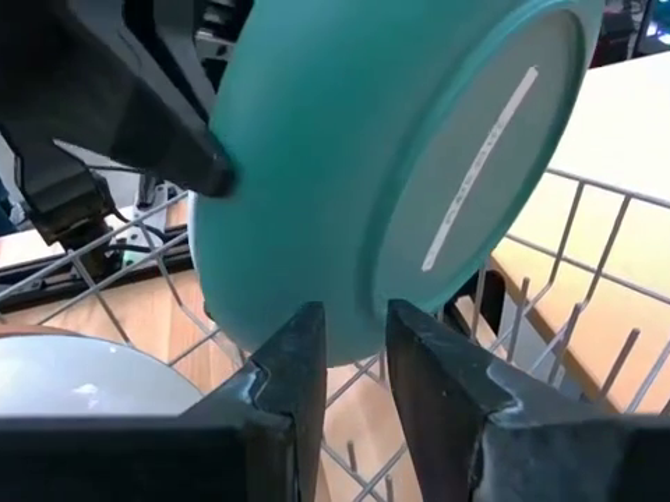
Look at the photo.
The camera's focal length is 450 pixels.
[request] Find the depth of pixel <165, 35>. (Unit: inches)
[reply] Roughly 5.9 in.
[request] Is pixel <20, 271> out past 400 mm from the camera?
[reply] Yes.
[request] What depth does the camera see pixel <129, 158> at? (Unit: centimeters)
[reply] Roughly 14.1 cm.
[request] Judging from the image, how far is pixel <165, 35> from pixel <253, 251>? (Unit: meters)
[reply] Roughly 0.081 m.
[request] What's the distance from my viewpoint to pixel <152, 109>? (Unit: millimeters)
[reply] Roughly 131 mm.
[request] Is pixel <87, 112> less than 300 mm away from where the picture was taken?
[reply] Yes.
